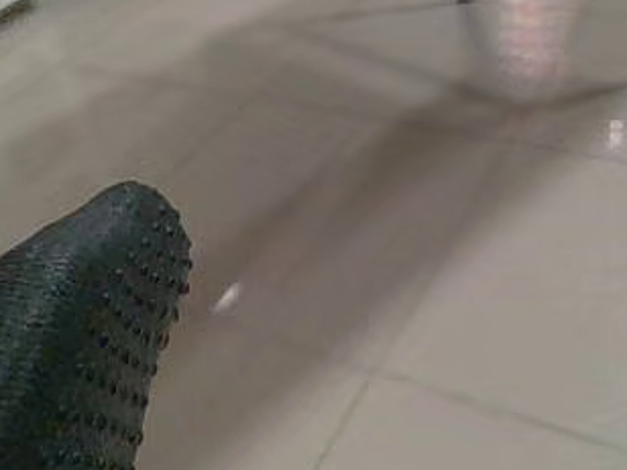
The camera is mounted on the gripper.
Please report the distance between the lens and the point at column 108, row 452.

8.0 cm

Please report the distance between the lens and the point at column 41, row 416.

6.8 cm

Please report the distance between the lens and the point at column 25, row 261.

8.0 cm

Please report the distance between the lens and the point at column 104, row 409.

7.9 cm

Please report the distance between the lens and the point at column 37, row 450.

6.7 cm

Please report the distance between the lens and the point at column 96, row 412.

7.7 cm

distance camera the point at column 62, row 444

7.1 cm

